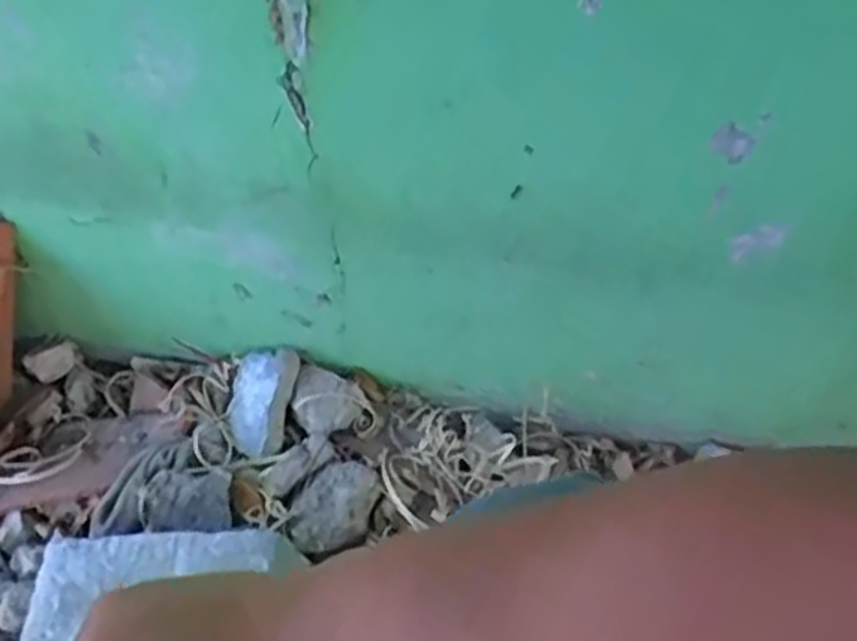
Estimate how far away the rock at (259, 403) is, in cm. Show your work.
Endpoints: (277, 348), (253, 458)
Physical size ~ 11.3 cm
Size in the image = sqrt((277 - 253)**2 + (458 - 348)**2) = 113 px
Focal length ~ 910 px
Distance = focal length * physical size / size in the image = 910 * 11.3 / 113 = 91.0 cm
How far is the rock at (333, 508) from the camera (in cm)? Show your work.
Endpoints: (334, 462), (334, 551)
Physical size ~ 8.4 cm
Size in the image = 551 - 462 = 89 px
Distance = focal length * physical size / size in the image = 910 * 8.4 / 89 = 85.9 cm
